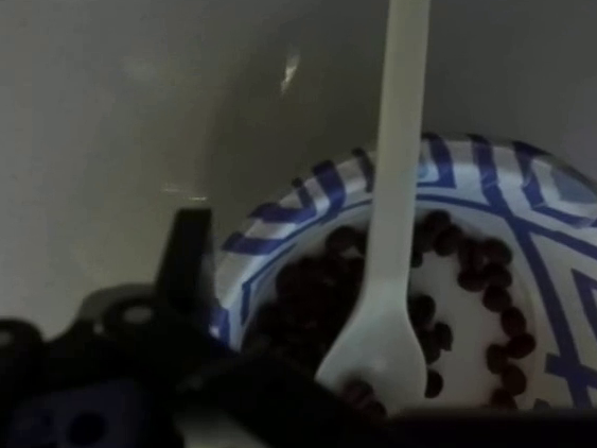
- true distance point column 459, row 280 to point column 223, row 251: 0.086 m
- point column 3, row 30 distance from viewpoint: 0.217 m
- the thin white plastic spoon @ column 396, row 188 observed depth: 0.200 m
